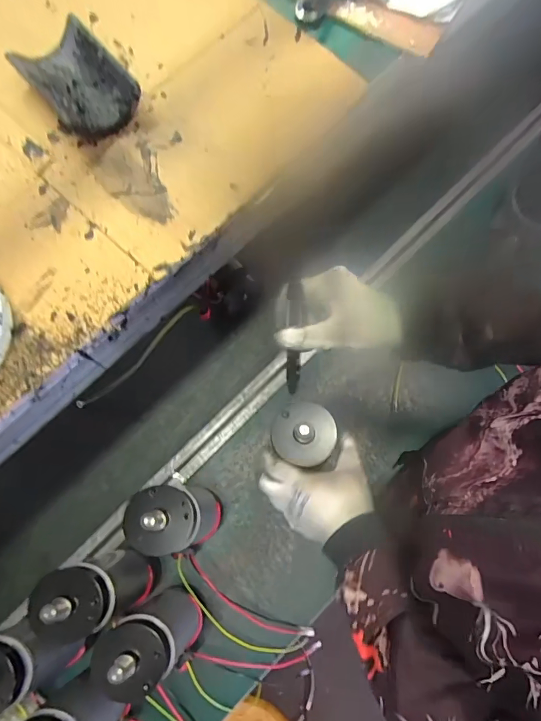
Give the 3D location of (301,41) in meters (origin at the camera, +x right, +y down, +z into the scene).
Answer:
(0.032, -0.278, 0.423)

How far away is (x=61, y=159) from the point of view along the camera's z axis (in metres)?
0.40

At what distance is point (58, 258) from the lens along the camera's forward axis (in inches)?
14.25

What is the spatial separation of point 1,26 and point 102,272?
0.884 feet

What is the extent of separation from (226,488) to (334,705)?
112.8cm

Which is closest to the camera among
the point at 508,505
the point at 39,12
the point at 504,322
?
the point at 508,505

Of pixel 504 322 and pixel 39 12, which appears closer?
pixel 504 322

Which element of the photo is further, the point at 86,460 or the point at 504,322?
the point at 86,460

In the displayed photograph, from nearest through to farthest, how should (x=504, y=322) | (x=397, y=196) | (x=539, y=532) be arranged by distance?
1. (x=539, y=532)
2. (x=504, y=322)
3. (x=397, y=196)

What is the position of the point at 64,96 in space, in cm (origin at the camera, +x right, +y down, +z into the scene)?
(-16.3, -20.9, 40.4)

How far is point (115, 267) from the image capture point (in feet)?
1.17

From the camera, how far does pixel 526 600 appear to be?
0.21 m

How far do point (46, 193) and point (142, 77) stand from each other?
13.8 centimetres

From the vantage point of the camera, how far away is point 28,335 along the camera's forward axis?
34.3cm

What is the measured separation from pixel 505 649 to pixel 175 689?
550 mm

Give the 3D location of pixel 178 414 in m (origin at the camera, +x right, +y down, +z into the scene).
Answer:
(-0.151, 0.101, 0.748)

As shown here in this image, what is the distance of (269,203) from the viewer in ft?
1.29

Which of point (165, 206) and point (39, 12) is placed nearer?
point (165, 206)

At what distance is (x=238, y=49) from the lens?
1.418 feet

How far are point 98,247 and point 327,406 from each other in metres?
0.46

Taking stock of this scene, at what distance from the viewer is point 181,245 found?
14.28 inches

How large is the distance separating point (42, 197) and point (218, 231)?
0.14 metres

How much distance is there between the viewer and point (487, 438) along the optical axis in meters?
0.32
